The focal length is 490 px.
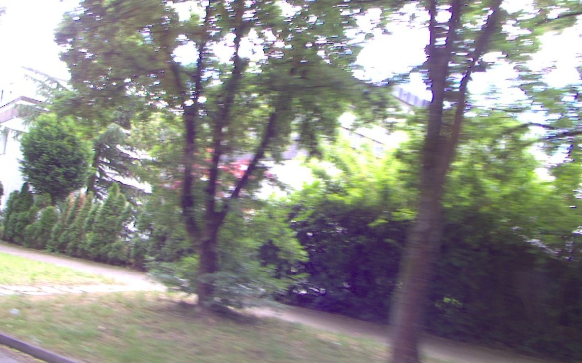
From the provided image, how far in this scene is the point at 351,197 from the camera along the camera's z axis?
35.6 ft

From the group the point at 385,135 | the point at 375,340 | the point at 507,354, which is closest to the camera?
the point at 375,340

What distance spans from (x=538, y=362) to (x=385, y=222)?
11.4 ft

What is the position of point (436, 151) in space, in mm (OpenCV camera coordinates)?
(1541, -290, 5433)

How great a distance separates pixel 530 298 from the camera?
10094mm

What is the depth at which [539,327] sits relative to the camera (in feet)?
30.6

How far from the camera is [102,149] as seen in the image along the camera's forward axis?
21.9 m

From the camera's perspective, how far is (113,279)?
34.1 ft

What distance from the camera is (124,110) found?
8986 mm

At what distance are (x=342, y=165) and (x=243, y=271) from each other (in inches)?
174

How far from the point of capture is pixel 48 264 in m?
11.3

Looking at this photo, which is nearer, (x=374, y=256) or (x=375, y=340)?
(x=375, y=340)

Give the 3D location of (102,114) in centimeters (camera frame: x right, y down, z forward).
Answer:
(-343, -117, 889)

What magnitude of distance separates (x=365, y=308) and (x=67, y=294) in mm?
6174

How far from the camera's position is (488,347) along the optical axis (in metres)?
9.33

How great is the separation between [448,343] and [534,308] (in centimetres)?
269

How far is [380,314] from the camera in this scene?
10552mm

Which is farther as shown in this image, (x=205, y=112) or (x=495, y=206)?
(x=495, y=206)

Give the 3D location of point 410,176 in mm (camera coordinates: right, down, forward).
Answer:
(2103, -71, 8989)

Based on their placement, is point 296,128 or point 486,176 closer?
point 486,176

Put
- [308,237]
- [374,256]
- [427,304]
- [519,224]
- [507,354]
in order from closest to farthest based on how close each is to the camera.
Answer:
[427,304], [507,354], [519,224], [374,256], [308,237]

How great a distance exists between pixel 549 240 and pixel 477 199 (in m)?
1.48

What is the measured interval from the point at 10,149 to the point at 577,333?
25.8 m
